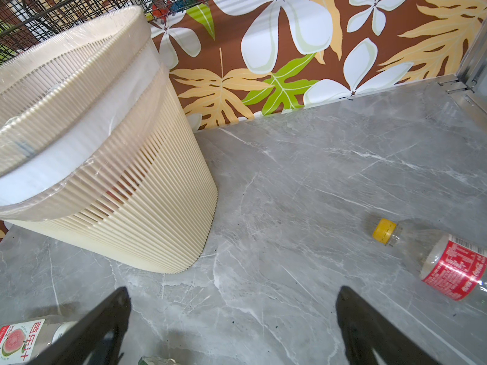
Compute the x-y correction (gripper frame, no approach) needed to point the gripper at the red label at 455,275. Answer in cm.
23.4 cm right, then 9.0 cm down

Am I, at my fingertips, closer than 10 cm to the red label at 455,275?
No

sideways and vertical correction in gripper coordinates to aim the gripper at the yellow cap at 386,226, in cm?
20.3 cm right, then 8.1 cm down

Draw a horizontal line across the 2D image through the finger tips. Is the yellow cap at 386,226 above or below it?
Above

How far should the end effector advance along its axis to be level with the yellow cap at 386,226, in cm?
Approximately 15.5 cm

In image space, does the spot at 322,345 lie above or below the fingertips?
Below

